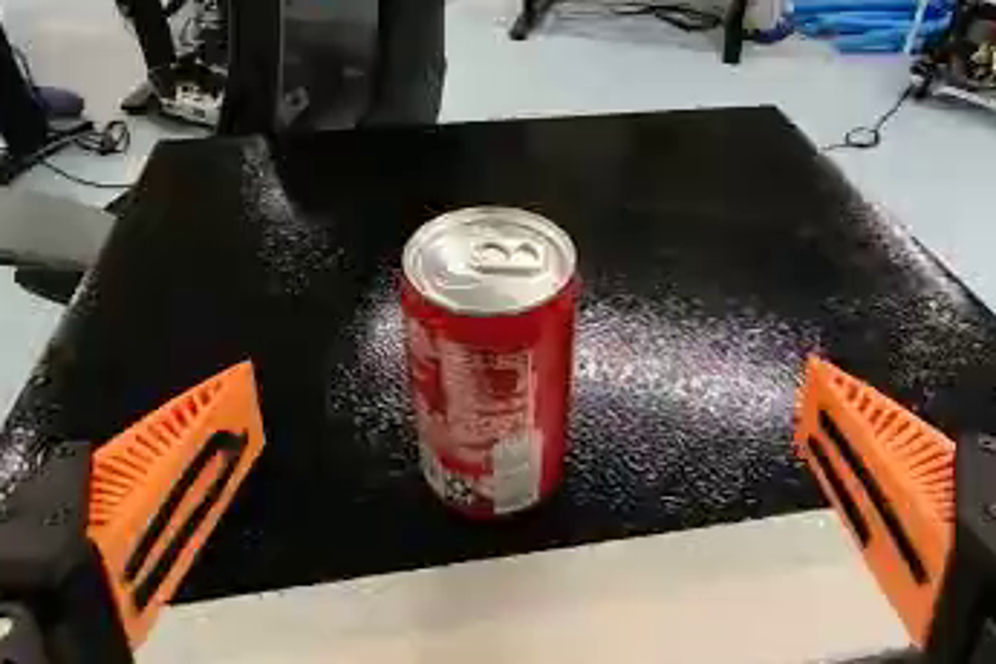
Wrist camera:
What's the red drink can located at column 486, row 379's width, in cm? Best guess: 5.6 cm.
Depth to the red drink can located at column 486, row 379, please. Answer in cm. Its depth is about 22.0 cm.
